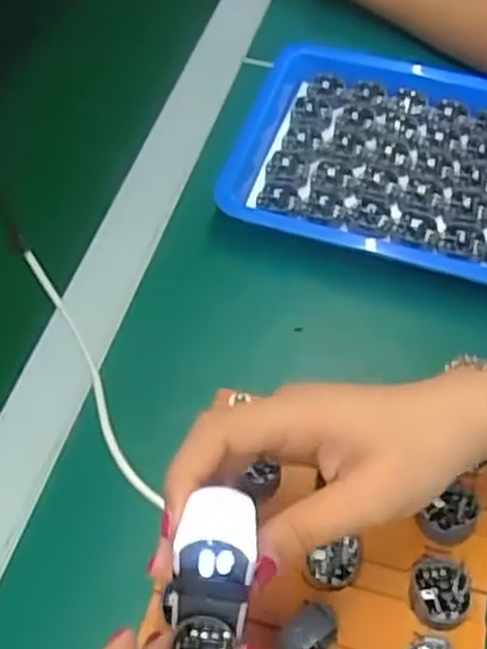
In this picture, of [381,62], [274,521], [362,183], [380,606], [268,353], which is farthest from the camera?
[381,62]

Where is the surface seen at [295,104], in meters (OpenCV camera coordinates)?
(0.037, -0.155, 0.535)

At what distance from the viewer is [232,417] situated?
0.282 meters

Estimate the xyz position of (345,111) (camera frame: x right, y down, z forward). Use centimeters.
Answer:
(7.2, -15.1, 53.6)

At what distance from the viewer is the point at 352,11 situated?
1.985 ft

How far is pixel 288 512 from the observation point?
294 millimetres

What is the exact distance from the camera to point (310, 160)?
51.1 cm

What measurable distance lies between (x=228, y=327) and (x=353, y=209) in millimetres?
114

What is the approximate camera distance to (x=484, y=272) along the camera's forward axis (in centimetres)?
44.8

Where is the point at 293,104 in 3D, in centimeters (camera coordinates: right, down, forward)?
(3.5, -15.5, 53.5)

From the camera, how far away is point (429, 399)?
317 mm

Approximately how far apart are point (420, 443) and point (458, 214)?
0.232 meters

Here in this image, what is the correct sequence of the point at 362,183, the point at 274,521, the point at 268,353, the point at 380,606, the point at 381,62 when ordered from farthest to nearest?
1. the point at 381,62
2. the point at 362,183
3. the point at 268,353
4. the point at 380,606
5. the point at 274,521

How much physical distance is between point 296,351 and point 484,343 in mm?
110

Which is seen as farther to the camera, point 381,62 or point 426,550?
point 381,62

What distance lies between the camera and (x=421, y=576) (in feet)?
1.192

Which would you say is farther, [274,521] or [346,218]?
[346,218]

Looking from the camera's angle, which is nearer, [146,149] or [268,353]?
[268,353]

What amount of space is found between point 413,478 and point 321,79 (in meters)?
0.347

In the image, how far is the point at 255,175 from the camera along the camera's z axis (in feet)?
1.662

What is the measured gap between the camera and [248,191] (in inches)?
19.56

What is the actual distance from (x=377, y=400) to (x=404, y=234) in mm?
192

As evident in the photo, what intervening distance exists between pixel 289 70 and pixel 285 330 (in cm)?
22.0
